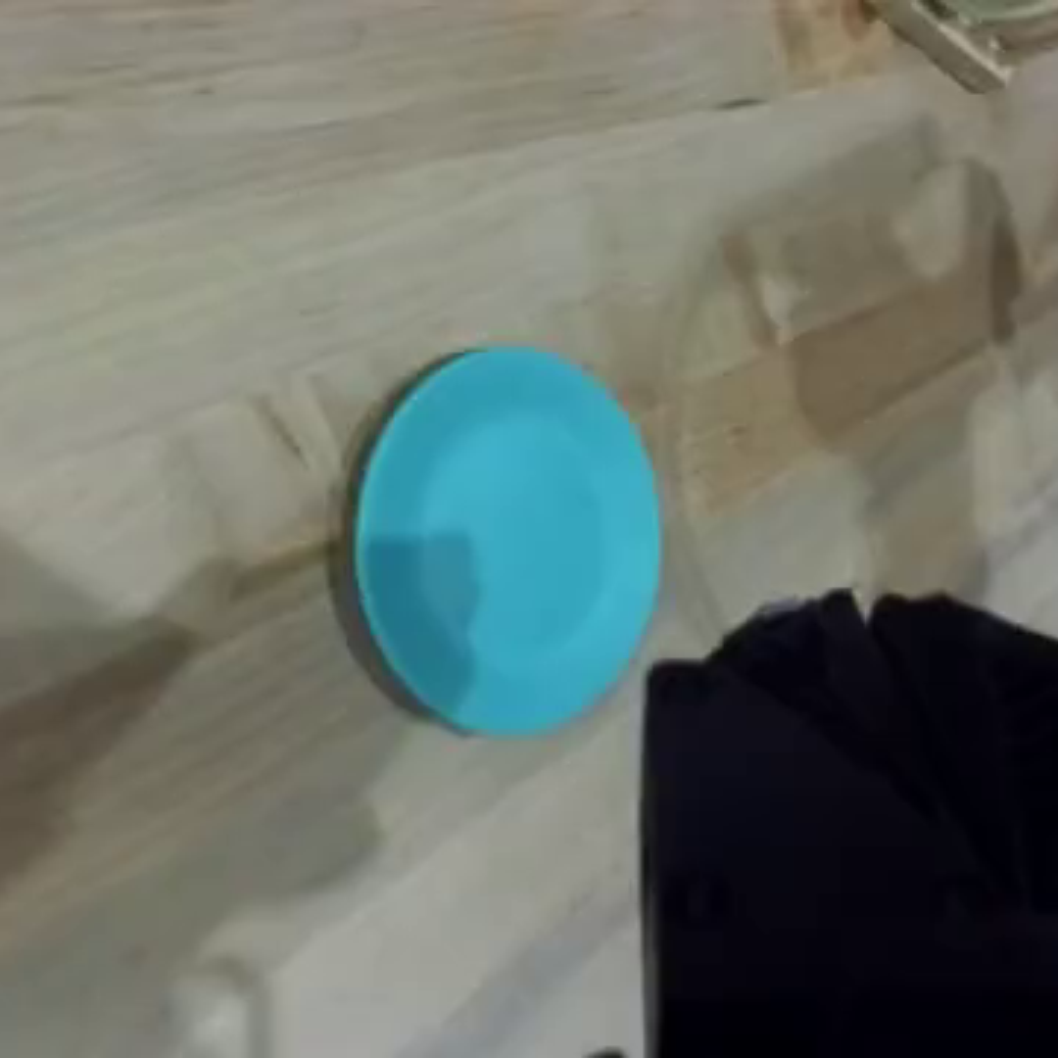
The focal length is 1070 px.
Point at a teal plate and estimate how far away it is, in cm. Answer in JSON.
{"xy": [506, 509], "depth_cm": 32.1}
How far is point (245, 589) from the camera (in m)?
0.269
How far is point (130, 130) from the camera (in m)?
0.249
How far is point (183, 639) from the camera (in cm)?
25.8
